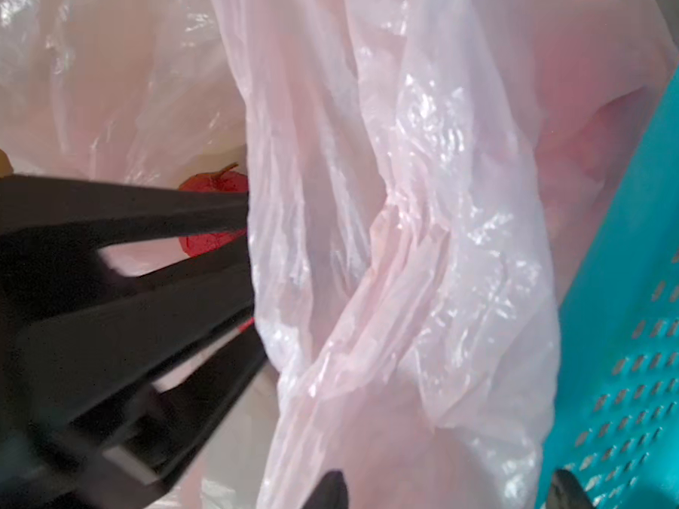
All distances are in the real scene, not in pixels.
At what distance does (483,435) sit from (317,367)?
36mm

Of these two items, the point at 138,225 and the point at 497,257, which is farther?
the point at 138,225

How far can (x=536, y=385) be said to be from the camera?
9.3 cm

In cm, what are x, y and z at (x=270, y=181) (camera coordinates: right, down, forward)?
(-1.5, -1.6, 12.1)

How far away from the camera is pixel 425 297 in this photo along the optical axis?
100 millimetres

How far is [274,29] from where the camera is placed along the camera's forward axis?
11.6 centimetres

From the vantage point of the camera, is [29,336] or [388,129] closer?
[388,129]

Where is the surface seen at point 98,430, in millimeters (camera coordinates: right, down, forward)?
(-49, 34, 126)

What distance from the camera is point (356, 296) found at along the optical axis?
0.107 metres

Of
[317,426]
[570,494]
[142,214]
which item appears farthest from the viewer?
[142,214]

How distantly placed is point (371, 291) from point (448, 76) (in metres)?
0.043

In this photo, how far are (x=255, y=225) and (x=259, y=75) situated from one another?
32mm

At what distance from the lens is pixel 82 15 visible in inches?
7.06

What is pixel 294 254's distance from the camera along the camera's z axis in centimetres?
12.0

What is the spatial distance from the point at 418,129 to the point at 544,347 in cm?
4.5

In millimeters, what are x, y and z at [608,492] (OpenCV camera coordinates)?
(96, 80, 171)

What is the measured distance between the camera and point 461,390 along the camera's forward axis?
0.098 m

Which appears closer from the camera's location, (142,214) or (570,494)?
(570,494)

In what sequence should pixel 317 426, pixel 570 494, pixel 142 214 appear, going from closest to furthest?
pixel 570 494, pixel 317 426, pixel 142 214

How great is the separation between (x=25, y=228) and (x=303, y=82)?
0.074 m

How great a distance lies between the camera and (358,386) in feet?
0.343

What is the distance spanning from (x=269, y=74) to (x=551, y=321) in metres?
0.078

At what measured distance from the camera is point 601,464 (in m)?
0.150
